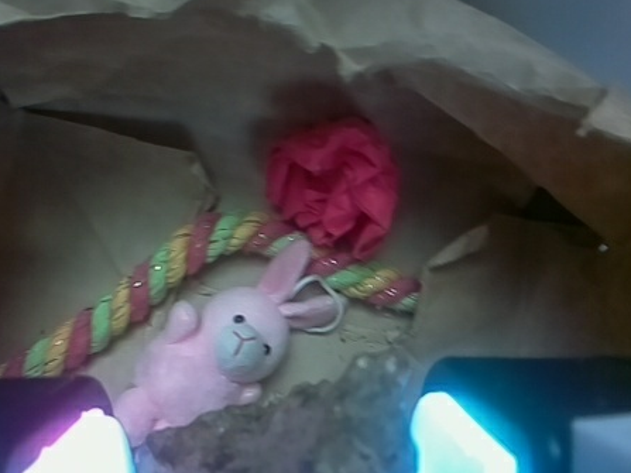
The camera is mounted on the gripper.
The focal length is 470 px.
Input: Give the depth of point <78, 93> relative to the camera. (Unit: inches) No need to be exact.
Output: 7 in
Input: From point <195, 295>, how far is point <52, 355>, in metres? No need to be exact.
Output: 0.06 m
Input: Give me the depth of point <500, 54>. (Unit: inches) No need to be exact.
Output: 5 in
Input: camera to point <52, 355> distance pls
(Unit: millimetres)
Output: 171 mm
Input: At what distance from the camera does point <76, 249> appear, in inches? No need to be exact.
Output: 8 in
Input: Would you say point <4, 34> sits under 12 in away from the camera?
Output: yes
